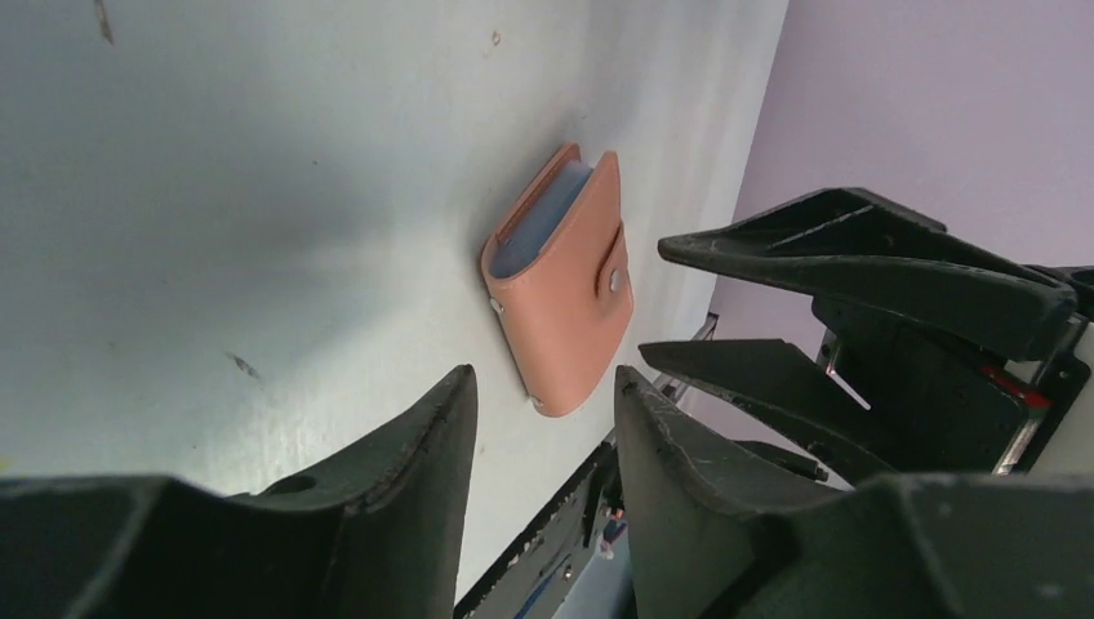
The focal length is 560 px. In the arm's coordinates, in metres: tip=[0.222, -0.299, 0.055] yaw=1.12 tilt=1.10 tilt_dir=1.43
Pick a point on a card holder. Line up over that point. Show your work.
Card holder: pixel (552, 265)
Spot straight below the gripper: (403, 327)
Offset right in the image ≈ 0.051 m
Offset up in the image ≈ 0.003 m
Image right, in the arm's axes = (cos(yaw), sin(yaw)) = (cos(1.12), sin(1.12)) = (0.436, 0.900)
Image up, in the arm's axes = (-sin(yaw), cos(yaw)) = (-0.900, 0.436)
Move = offset right × image right + offset up × image up = 0.051 × (0.436, 0.900) + 0.003 × (-0.900, 0.436) = (0.020, 0.047) m
Target = tip + move = (0.222, -0.299) + (0.020, 0.047) = (0.242, -0.252) m
Length of the move = √(0.020² + 0.047²) = 0.051 m
Lined up before moving (within 0.02 m)? 0.051 ≥ 0.02, so no
